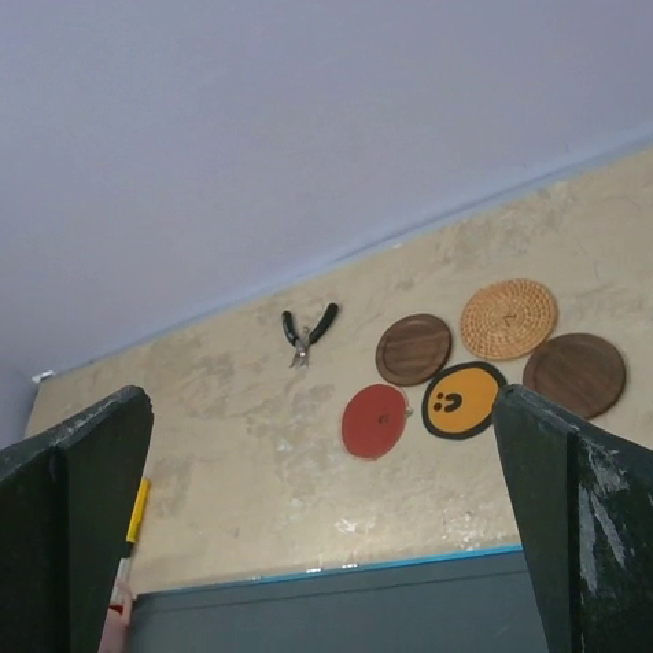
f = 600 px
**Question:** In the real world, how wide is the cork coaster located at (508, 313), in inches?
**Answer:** 3.8

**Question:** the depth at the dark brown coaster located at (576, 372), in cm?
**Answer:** 54.5

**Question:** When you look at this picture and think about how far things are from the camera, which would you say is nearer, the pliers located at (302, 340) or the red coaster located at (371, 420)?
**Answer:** red coaster

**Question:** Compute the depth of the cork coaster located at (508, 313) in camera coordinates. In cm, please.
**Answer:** 61.6

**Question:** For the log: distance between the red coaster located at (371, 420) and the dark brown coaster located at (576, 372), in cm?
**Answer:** 21.5

